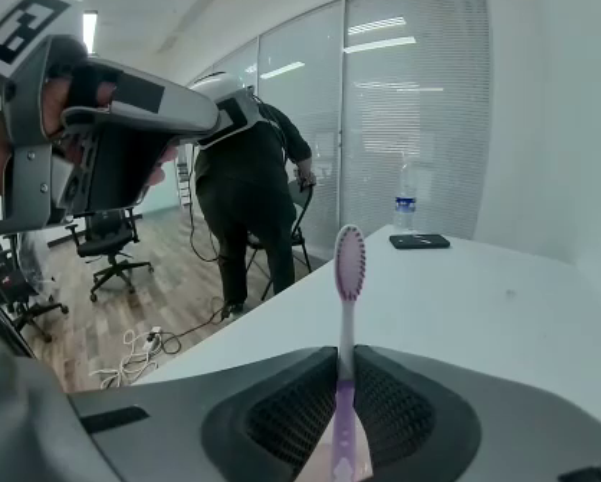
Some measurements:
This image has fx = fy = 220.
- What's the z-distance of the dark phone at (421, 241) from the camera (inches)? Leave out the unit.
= 19.6
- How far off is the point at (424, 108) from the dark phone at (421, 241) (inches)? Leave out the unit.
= 46.2
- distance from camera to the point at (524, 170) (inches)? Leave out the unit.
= 30.9
